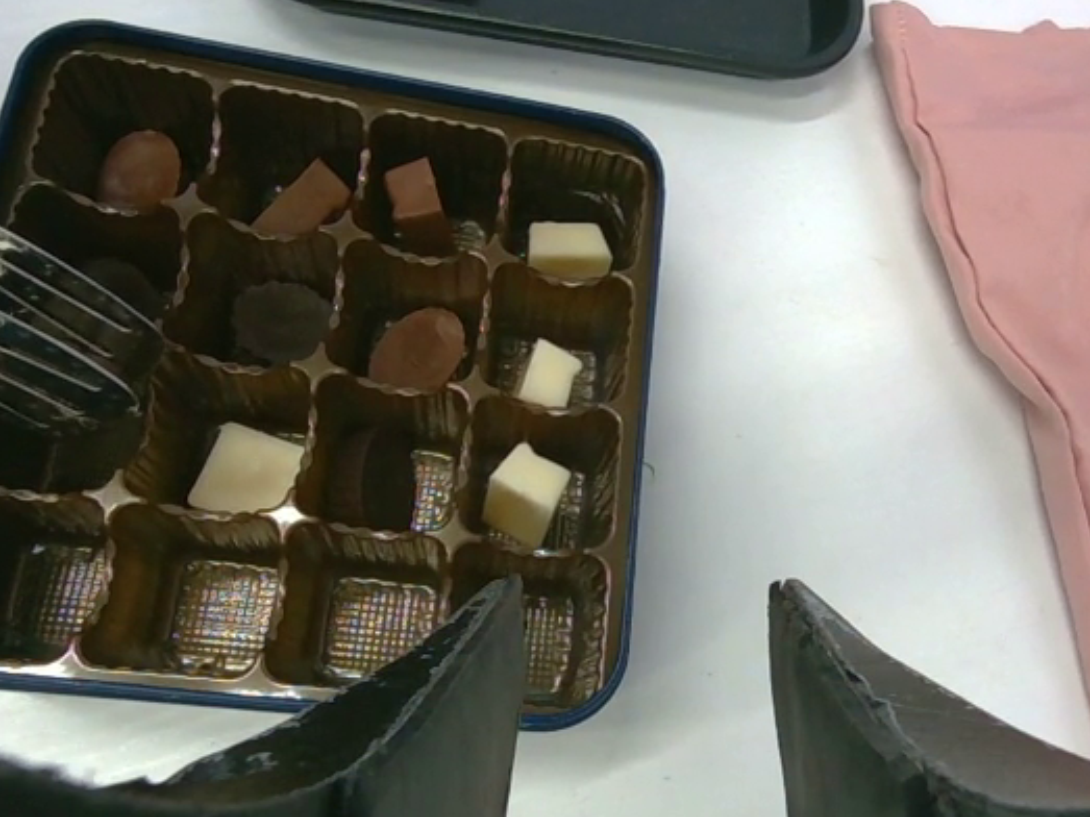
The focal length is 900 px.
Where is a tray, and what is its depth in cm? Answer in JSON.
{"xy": [42, 574], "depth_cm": 25.6}
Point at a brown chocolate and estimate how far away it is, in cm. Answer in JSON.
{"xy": [317, 194], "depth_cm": 28.3}
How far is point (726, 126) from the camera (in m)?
0.355
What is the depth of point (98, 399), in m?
0.241
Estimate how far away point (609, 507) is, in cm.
25.1
